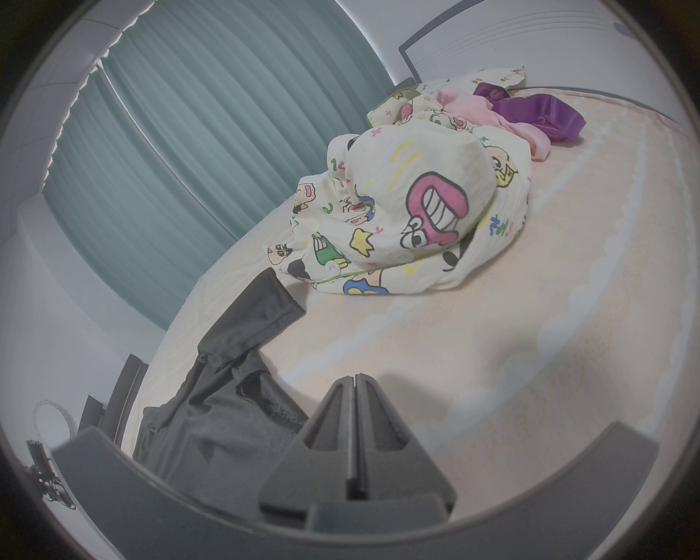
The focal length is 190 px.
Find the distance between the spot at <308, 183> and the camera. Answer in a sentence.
The depth is 203 millimeters.

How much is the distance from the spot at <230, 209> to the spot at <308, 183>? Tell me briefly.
1432 millimeters

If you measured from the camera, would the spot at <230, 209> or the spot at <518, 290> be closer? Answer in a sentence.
The spot at <518, 290> is in front.

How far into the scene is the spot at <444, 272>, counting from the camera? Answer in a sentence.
The camera is 104 millimeters from the spot at <444, 272>.

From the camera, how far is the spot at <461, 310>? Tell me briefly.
Close to 102 millimeters.

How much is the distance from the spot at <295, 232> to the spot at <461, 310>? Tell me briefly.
Estimated: 206 millimeters.

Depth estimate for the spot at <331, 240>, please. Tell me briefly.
Roughly 145 millimeters from the viewpoint.

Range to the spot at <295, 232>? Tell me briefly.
234 millimeters or so.

